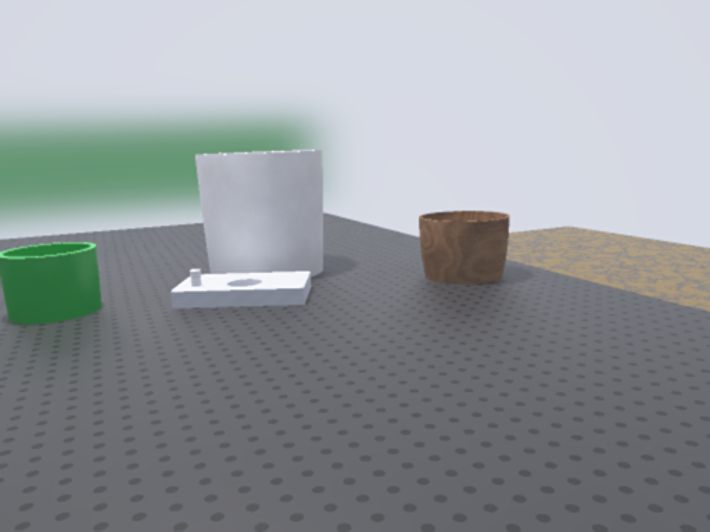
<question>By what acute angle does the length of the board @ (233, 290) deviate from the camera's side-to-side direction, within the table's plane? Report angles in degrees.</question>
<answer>1 deg</answer>
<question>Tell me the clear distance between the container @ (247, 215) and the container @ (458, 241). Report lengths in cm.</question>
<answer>8.5cm</answer>
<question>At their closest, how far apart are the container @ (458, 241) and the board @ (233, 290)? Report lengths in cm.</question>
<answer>9.2cm</answer>
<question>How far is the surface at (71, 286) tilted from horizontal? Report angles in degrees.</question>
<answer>89 deg</answer>
